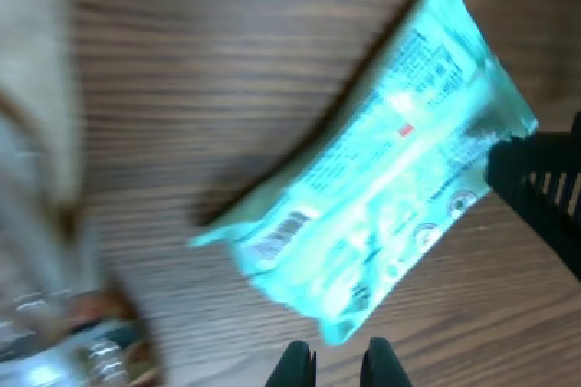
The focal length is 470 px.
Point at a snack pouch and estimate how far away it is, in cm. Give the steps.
Pixel: (334, 228)
Edges: (267, 296), (489, 52)
Apparent span = √((489 − 267)² + (296 − 52)²) = 330 px
Physical span ≈ 12.2 cm
Distance from the camera = focal length × physical span / apparent span = 470 × 12.2 / 330 = 17.4 cm
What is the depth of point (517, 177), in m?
0.151
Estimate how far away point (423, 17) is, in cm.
16.0
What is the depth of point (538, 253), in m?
0.238
